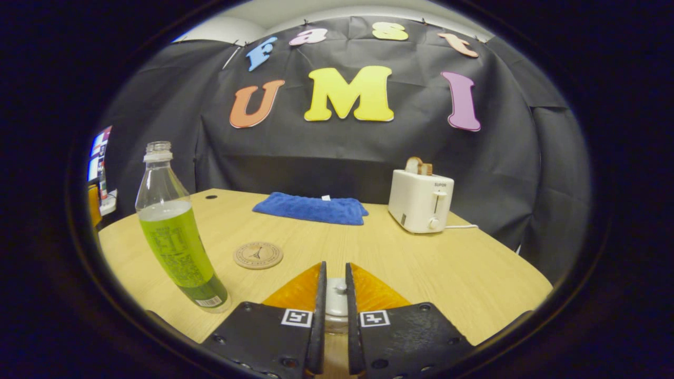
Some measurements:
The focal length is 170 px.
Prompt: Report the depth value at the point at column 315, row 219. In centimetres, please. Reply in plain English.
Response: Relative to the camera, the point at column 315, row 219 sits at a depth of 46.6 cm.

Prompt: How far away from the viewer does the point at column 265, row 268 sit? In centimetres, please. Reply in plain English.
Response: The image puts the point at column 265, row 268 at a depth of 22.6 cm.

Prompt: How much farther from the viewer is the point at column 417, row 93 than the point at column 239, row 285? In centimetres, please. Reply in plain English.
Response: Behind the point at column 239, row 285, at a greater camera distance, sits the point at column 417, row 93, by 31.8 cm.

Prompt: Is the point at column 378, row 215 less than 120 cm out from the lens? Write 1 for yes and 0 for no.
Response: 1

